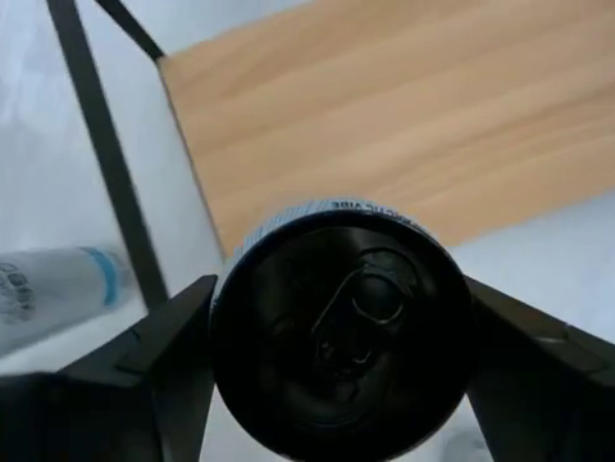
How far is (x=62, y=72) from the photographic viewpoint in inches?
13.32

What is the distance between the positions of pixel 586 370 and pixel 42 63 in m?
0.411

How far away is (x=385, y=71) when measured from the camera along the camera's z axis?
0.285 meters

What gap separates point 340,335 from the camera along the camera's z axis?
3.53 inches

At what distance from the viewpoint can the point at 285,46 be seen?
286mm

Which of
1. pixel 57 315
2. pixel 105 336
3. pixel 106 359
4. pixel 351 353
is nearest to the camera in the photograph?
pixel 106 359

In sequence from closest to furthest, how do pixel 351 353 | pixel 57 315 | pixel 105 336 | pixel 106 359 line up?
pixel 106 359, pixel 351 353, pixel 57 315, pixel 105 336

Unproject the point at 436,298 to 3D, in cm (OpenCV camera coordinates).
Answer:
(2.8, 1.4, 9.1)

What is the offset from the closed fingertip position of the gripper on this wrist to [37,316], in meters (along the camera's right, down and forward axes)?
(-0.151, 0.026, 0.109)

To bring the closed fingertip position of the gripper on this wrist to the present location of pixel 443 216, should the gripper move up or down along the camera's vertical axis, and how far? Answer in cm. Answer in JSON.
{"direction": "up", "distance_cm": 2.9}

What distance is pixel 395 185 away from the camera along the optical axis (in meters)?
0.284

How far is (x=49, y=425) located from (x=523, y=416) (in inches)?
3.23

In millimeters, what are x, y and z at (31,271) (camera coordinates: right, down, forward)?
(-152, 22, 225)

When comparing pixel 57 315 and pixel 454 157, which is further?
pixel 454 157

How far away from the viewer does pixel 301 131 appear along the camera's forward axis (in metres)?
0.285

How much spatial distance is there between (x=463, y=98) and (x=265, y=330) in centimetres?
25.0

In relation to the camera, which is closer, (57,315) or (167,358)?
(167,358)

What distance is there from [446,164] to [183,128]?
7.08 inches

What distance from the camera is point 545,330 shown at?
8.1 centimetres

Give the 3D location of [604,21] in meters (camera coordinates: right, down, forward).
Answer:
(0.197, -0.139, 0.284)

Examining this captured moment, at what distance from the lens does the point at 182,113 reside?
0.944ft

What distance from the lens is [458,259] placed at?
1.078ft

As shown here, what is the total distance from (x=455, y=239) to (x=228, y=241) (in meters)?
0.151

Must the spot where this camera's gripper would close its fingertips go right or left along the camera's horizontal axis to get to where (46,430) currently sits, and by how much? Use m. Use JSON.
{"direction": "left", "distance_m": 0.033}

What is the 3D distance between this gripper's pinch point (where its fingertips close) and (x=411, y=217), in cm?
18.7

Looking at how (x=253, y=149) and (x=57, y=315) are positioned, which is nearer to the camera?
(x=57, y=315)

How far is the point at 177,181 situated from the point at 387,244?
10.92 inches
